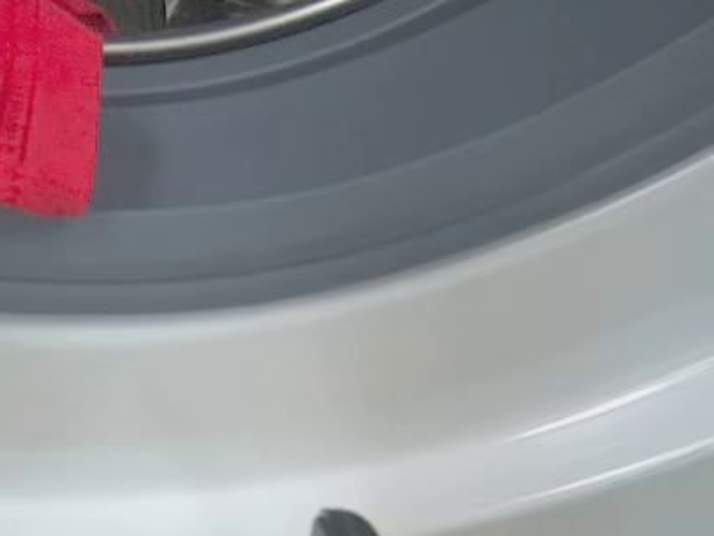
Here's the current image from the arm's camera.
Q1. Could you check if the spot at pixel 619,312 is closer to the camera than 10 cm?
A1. nope

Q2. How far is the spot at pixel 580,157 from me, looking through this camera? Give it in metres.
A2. 0.194 m

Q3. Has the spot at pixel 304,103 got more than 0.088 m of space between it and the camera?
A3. yep

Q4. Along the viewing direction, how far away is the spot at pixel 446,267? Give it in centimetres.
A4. 20.9 cm

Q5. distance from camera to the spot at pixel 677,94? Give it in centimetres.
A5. 18.8 cm

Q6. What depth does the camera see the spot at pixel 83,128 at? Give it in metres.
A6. 0.163 m

